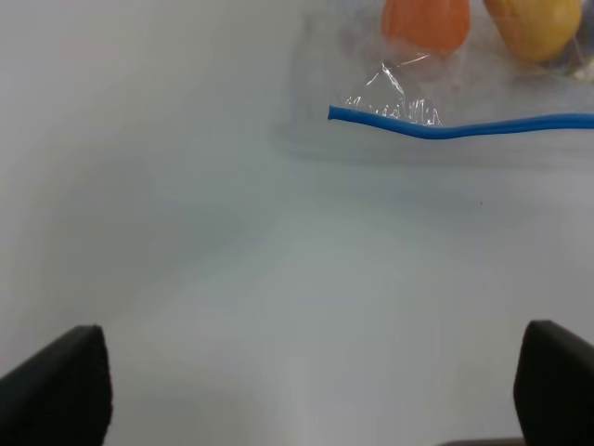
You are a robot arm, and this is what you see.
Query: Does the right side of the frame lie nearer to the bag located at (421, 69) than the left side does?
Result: Yes
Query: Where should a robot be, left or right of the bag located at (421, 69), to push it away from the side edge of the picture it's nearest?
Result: Right
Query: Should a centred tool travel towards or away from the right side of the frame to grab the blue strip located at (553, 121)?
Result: Towards
